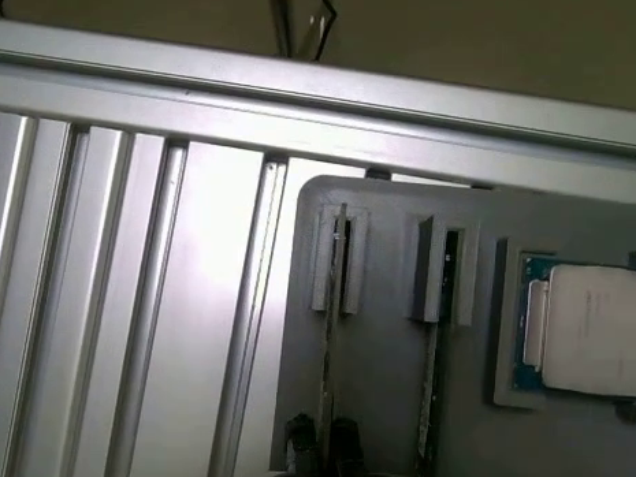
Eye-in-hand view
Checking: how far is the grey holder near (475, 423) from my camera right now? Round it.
19 cm
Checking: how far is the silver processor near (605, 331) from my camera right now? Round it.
18 cm
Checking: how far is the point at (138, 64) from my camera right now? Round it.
21 cm
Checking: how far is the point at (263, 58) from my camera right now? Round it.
21 cm
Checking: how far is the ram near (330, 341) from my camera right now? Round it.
19 cm
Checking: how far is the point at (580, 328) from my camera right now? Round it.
18 cm
